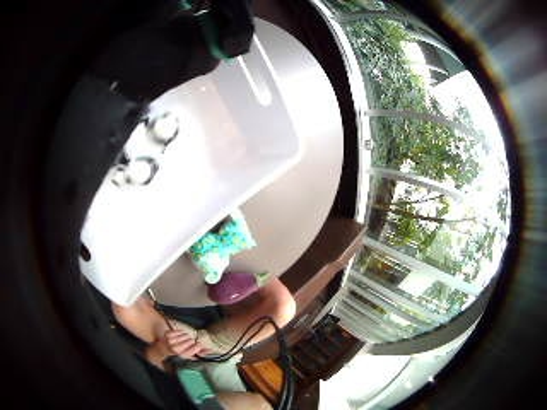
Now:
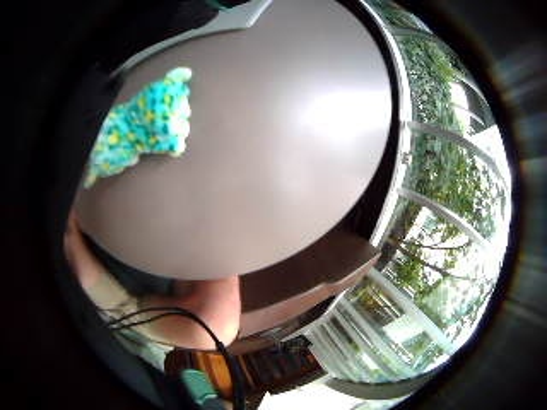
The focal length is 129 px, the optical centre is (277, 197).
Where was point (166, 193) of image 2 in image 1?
[239, 257]
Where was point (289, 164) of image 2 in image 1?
[289, 219]
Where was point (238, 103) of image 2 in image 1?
[261, 207]
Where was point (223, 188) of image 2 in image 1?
[264, 243]
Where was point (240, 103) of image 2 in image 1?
[262, 207]
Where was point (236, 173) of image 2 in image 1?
[268, 234]
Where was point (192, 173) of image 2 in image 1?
hidden
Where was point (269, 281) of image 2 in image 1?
[288, 275]
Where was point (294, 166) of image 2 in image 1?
[291, 218]
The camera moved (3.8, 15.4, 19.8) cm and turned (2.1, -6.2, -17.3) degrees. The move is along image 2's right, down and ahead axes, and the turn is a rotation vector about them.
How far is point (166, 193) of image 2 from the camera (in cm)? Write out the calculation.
Match in image 1: (239, 257)
Lens distortion: too large to triangulate
Depth: about 14.5 cm
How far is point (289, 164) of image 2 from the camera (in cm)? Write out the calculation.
Match in image 1: (289, 219)
Lens distortion: small
Without the rotation = (289, 219) rotated by (-2.1, 6.2, 17.3) degrees = (295, 229)
Parallax in y = 229 - 164 = 65 px
Pixels from centre = 229 - 197 = 32 px
Depth = (focal length * move down - pixels from centre * move ahead) / parallax = (129 * 15.4 - 32 * 19.8) / 65 = (1986.6 - 633.6) / 65 = 1353 / 65 = 20.8 cm
